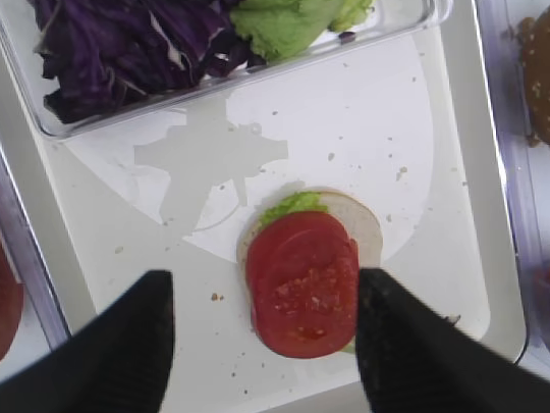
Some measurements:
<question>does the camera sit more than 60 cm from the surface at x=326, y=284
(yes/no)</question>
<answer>no</answer>
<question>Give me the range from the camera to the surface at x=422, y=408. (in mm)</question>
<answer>It's roughly 80 mm from the lens.</answer>
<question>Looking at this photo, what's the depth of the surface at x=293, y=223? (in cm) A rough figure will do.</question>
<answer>Maybe 27 cm.</answer>
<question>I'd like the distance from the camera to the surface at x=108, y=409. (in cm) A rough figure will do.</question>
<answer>Somewhere near 8 cm.</answer>
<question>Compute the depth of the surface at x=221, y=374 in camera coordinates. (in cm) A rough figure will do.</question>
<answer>Somewhere near 31 cm.</answer>
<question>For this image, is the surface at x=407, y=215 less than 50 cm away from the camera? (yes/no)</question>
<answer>yes</answer>
